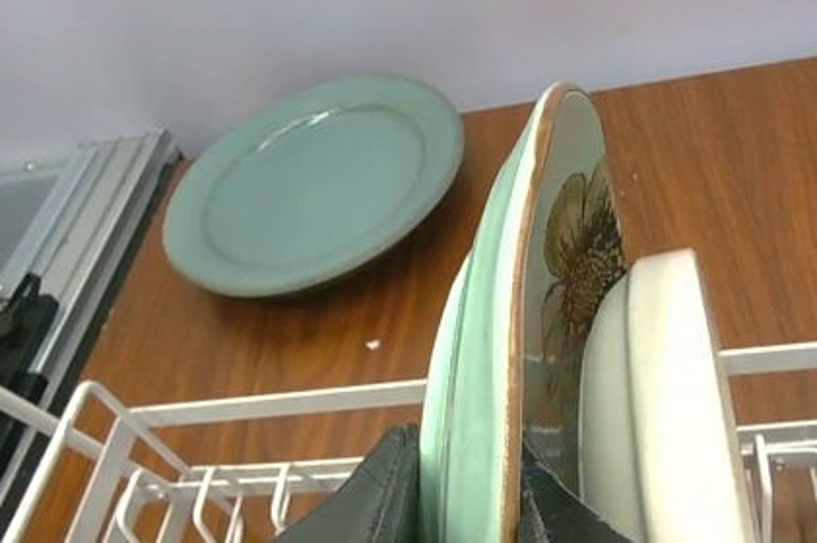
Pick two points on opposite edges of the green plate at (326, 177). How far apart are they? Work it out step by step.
Physical size ≈ 21.8 cm
Opposite edges: (173, 267), (453, 107)
Size in pixels = √((453 - 173)² + (267 - 107)²) = 322 px
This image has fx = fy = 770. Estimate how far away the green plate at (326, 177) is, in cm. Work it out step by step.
Depth = focal length · physical size / size in pixels = 770 · 21.8 / 322 = 52.1 cm
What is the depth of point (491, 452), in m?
0.102
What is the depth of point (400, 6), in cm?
56.9
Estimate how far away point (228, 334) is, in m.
0.512
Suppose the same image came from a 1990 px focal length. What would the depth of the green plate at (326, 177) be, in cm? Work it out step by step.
Depth = focal length · physical size / size in pixels = 1990 · 21.8 / 322 = 134.7 cm
